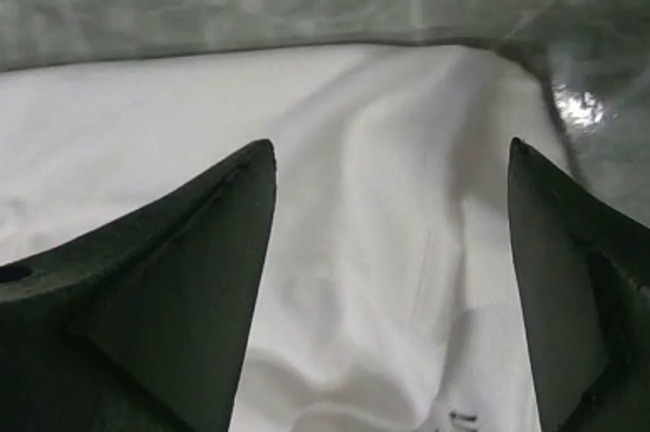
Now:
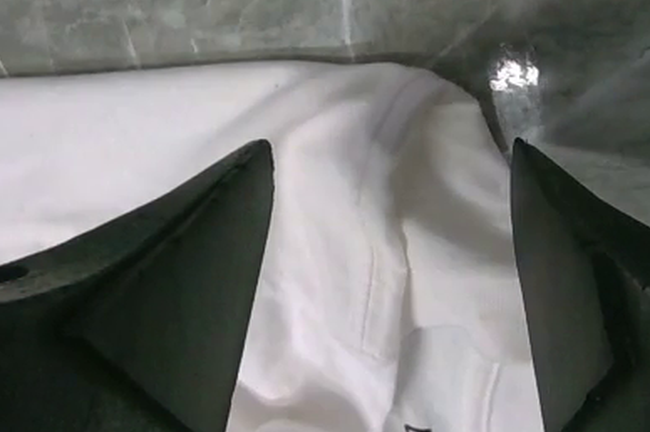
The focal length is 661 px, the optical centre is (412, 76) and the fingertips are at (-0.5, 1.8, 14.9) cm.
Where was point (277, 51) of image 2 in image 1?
[349, 35]
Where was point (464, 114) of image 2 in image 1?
[525, 95]
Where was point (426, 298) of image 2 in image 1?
[479, 278]
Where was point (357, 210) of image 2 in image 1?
[417, 188]
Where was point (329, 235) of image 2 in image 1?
[388, 213]
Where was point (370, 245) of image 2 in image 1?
[427, 224]
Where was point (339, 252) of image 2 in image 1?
[396, 230]
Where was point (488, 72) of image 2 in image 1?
[550, 54]
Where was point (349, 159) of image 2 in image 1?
[412, 139]
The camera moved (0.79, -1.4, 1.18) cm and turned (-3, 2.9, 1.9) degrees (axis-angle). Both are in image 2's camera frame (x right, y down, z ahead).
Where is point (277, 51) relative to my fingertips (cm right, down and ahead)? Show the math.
In image 1: (349, 35)
Lens distortion: small
With the camera's turn undone = (349, 35) rotated by (3, -2.9, -1.9) degrees = (313, 2)
Disparity in y = 2 - 51 = -49 px
Pixels from centre = 2 - 76 = -74 px
Depth = (focal length * move down - pixels from centre * move ahead) / disparity = (661 * (-1.4) - (-74) * 1.18) / (-49) = (-925.4 - (-87.32)) / (-49) = -838.08 / (-49) = 17.1 cm
Right of the camera = (x - centre x) * depth / focal length = (277 - 412) * 17.1 / 661 = -3.5 cm
Down from the camera = (y - centre y) * depth / focal length = (51 - 76) * 17.1 / 661 = -0.6 cm
From the fingertips = (right, down, depth) - fingertips = (-3.5, -0.6, 17.1) - (-0.5, 1.8, 14.9) = (-3.0, -2.4, 2.2) cm
Between the fingers? no
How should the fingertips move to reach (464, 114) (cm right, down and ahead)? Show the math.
In image 1: (525, 95)
Lens distortion: small
With the camera's turn undone = (525, 95) rotated by (3, -2.9, -1.9) degrees = (491, 57)
Disparity in y = 57 - 114 = -57 px
Pixels from centre = 57 - 76 = -19 px
Depth = (focal length * move down - pixels from centre * move ahead) / disparity = (661 * (-1.4) - (-19) * 1.18) / (-57) = (-925.4 - (-22.42)) / (-57) = -902.98 / (-57) = 15.8 cm
Right of the camera = (x - centre x) * depth / focal length = (464 - 412) * 15.8 / 661 = 1.2 cm
Down from the camera = (y - centre y) * depth / focal length = (114 - 76) * 15.8 / 661 = 0.9 cm
From the fingertips = (right, down, depth) - fingertips = (1.2, 0.9, 15.8) - (-0.5, 1.8, 14.9) = (1.7, -0.9, 0.9) cm
Between the fingers? maybe
